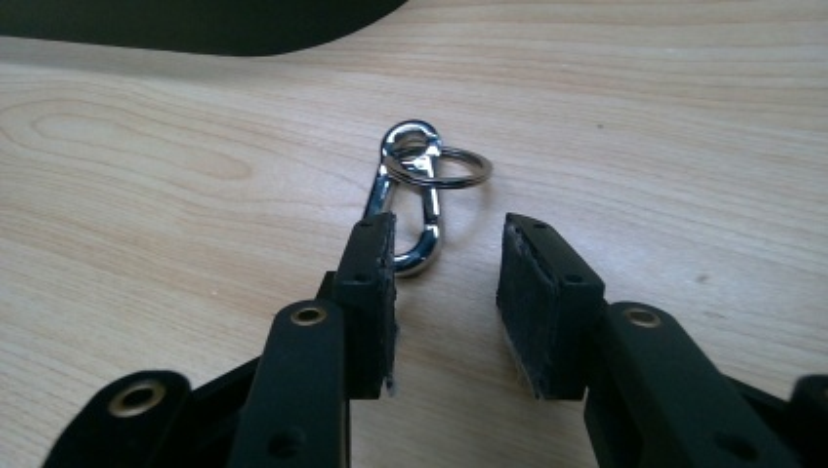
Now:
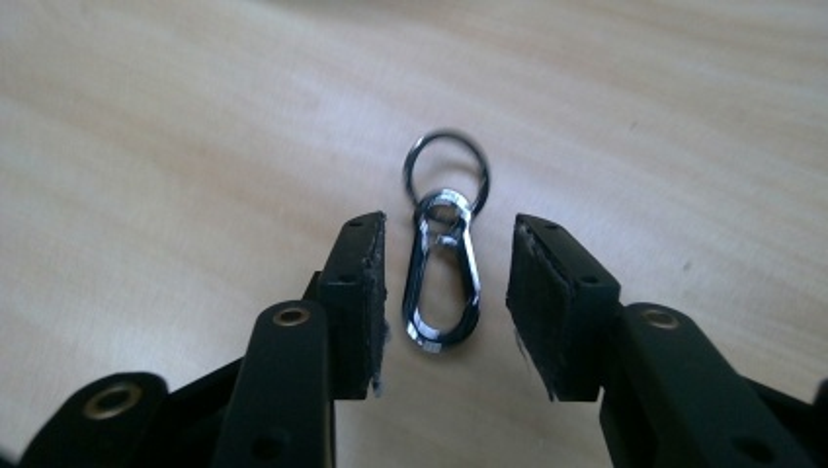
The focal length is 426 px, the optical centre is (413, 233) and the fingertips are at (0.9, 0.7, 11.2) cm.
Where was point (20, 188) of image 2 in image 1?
out of view
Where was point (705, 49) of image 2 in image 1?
[666, 34]
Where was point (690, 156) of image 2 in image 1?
[674, 150]
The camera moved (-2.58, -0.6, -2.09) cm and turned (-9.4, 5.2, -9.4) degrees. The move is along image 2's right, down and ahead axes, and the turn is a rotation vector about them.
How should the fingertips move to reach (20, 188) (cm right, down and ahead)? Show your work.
Same point in image 1: out of view, so can't triangulate
Depth by eye ≈ 14.0 cm
Right of the camera = (x - centre x) · depth / focal length = (20 - 413) · 14.0 / 426 = -12.9 cm
Down from the camera = (y - centre y) · depth / focal length = (188 - 233) · 14.0 / 426 = -1.5 cm
From the fingertips = (right, down, depth) - fingertips = (-12.9, -1.5, 14.0) - (0.9, 0.7, 11.2) = (-13.8, -2.2, 2.8) cm
Between the fingers? no
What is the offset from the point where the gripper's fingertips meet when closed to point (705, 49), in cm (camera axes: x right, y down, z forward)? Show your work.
Same point in image 1: (666, 34)
Lens distortion: small
Without the rotation = (666, 34) rotated by (9.4, -5.2, 9.4) degrees = (670, 0)
Parallax in y = 0 - 49 = -49 px
Pixels from centre = 0 - 233 = -233 px
Depth = (focal length · move down - pixels from centre · move ahead) / parallax = (426 · (-0.6) - (-233) · (-2.09)) / (-49) = (-255.6 - 486.97) / (-49) = -742.57 / (-49) = 15.2 cm
Right of the camera ≈ 10.6 cm
Down from the camera ≈ -6.7 cm
From the fingertips = (right, down, depth) - fingertips = (10.6, -6.7, 15.2) - (0.9, 0.7, 11.2) = (9.7, -7.4, 4.0) cm
Between the fingers? no
